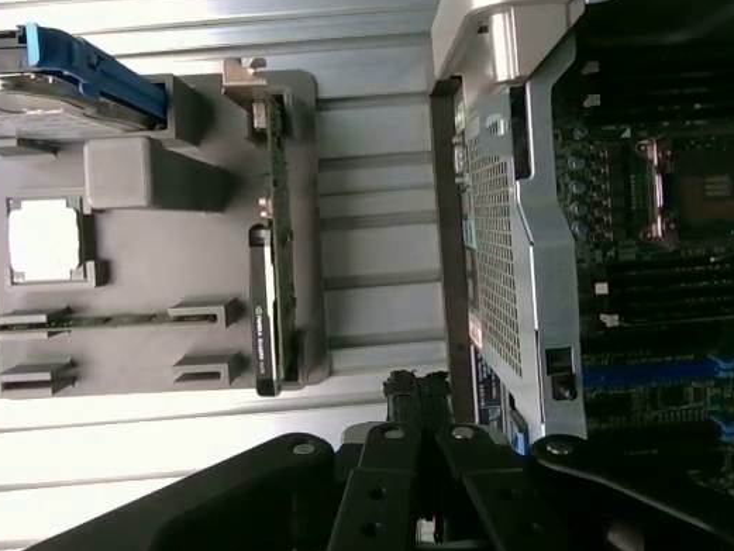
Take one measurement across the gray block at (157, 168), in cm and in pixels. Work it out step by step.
Real size ~ 2.9 cm
Edges: (157, 208), (158, 141)
Size in pixels = sqrt((158 - 157)**2 + (208 - 141)**2) = 67 px
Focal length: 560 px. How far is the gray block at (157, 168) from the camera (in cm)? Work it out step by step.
Distance = focal length * real size / size in pixels = 560 * 2.9 / 67 = 24.2 cm
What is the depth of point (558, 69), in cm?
21.8
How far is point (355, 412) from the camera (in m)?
0.373
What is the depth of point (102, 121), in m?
0.293
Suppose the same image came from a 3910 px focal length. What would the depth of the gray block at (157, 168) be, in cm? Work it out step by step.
Distance = focal length * real size / size in pixels = 3910 * 2.9 / 67 = 169.2 cm
